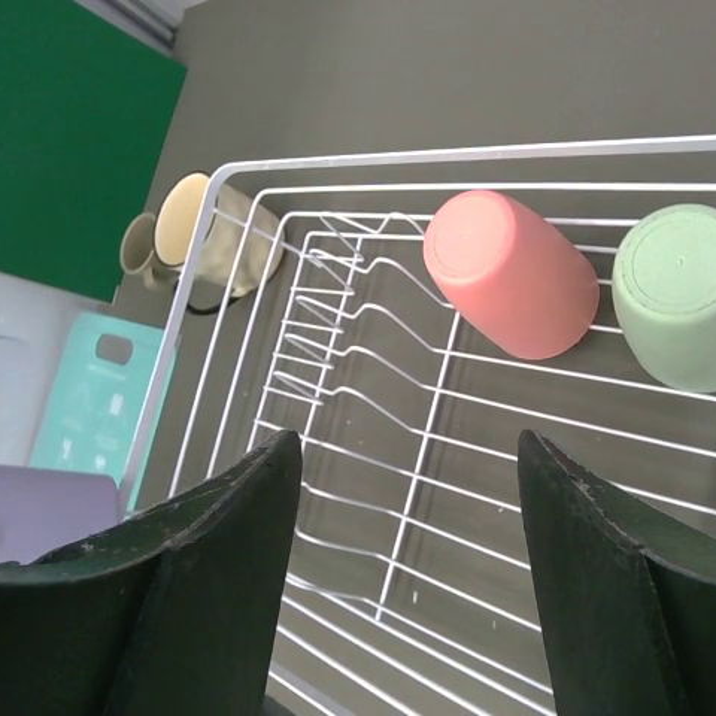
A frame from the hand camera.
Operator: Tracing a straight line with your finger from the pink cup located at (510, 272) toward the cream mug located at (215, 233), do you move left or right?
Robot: left
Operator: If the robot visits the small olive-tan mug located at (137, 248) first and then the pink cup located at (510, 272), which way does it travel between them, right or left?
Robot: right
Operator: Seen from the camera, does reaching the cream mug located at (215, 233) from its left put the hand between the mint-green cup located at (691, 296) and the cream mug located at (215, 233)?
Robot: no
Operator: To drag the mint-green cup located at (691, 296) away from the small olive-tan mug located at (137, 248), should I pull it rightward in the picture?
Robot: yes
